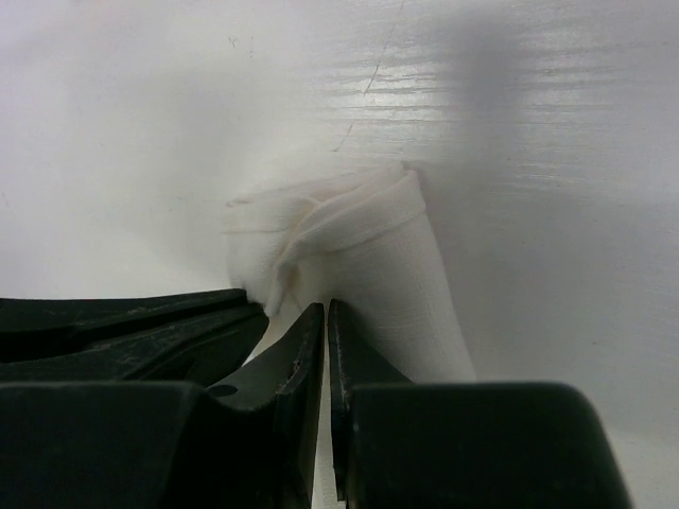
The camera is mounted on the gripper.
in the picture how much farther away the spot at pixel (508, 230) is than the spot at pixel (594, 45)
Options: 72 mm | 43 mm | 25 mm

25 mm

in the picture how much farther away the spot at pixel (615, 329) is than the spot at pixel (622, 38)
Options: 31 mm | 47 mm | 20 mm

20 mm

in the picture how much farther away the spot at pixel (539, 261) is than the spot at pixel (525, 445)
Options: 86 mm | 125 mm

86 mm

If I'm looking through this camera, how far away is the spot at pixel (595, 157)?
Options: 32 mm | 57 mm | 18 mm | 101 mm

101 mm

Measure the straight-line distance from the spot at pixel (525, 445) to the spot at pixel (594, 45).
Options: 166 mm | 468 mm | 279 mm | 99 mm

99 mm

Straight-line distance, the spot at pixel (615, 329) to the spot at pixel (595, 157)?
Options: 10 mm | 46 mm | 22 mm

46 mm

